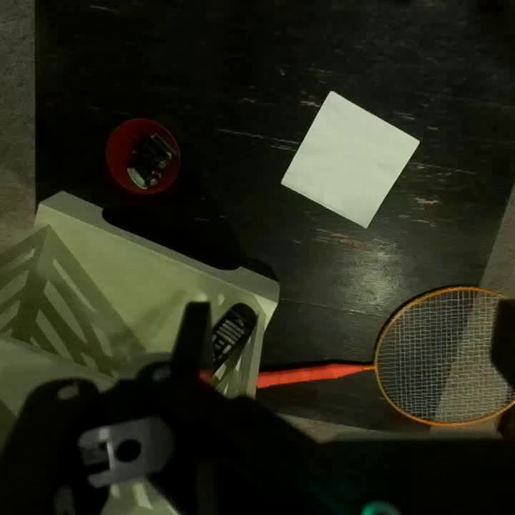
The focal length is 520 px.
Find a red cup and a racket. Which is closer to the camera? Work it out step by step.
Red cup: pixel (119, 154), depth ≈ 86.6 cm
Racket: pixel (438, 351), depth ≈ 97.9 cm
Compare the depths: 86.6 < 97.9
Closer to the camera: red cup
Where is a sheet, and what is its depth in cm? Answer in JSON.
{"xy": [350, 159], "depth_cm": 86.4}
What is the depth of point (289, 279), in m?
0.94
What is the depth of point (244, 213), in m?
0.91
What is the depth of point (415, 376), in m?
1.00
